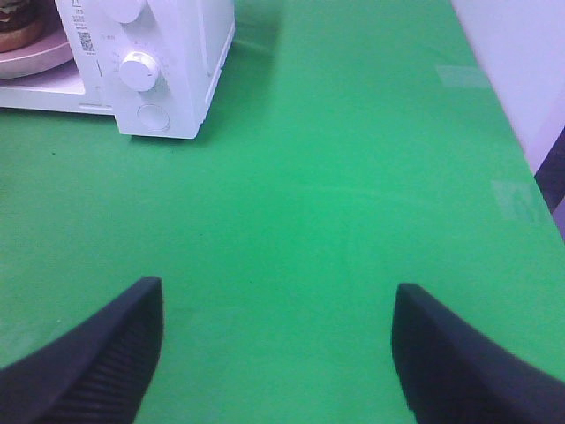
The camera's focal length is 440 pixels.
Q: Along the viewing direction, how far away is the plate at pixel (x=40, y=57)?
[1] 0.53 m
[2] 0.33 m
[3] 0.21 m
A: [1]
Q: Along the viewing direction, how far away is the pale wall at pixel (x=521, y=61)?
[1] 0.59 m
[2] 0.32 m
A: [1]
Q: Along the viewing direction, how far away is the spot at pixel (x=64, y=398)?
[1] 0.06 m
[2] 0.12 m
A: [1]
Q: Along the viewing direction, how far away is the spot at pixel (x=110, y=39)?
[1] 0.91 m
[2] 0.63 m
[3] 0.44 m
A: [3]
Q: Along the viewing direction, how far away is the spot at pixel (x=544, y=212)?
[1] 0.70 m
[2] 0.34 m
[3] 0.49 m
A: [3]
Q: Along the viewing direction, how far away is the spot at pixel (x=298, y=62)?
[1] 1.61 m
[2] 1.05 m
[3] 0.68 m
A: [3]
